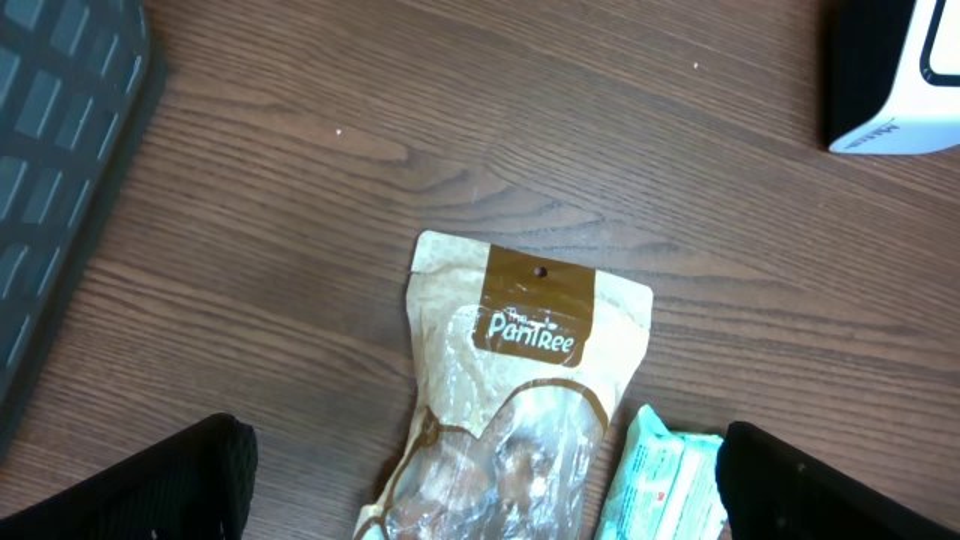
**Question:** Tapping the teal packet located at (662, 507) on its right side as the camera sees it: will that move the teal packet located at (662, 507) away from the white barcode scanner located at (894, 69)?
(1) no
(2) yes
**Answer:** 2

**Question:** Which side of the frame should the arm head for if it wants to touch the white barcode scanner located at (894, 69): left or right?
(1) left
(2) right
**Answer:** 2

**Question:** Reading the picture upward from its lower edge, which comes last, the teal packet located at (662, 507) or the PanTree snack pouch located at (531, 323)?
(1) the PanTree snack pouch
(2) the teal packet
**Answer:** 1

